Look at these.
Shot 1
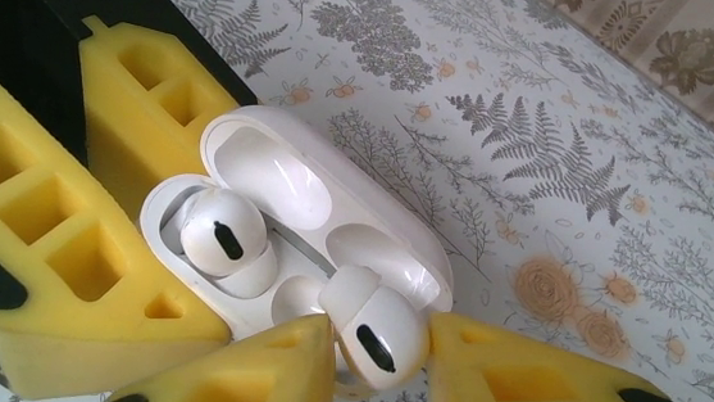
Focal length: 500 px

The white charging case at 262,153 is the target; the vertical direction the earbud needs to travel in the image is up.
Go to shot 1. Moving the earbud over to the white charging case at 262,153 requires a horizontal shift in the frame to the left.
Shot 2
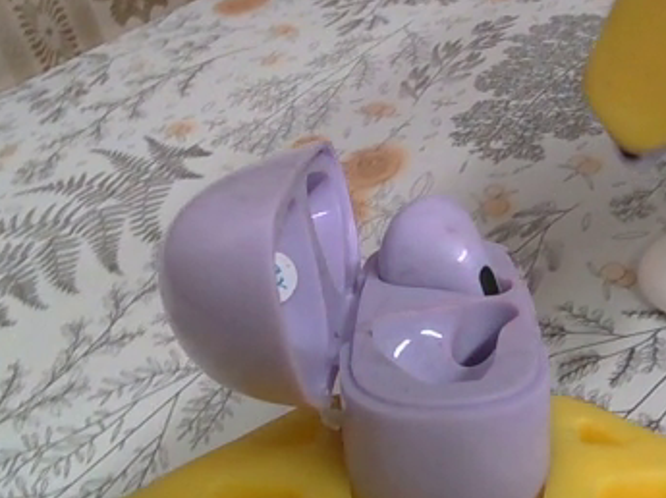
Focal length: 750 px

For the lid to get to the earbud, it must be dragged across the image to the right.
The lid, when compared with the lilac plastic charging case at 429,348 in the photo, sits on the left.
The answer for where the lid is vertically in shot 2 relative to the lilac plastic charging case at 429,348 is up.
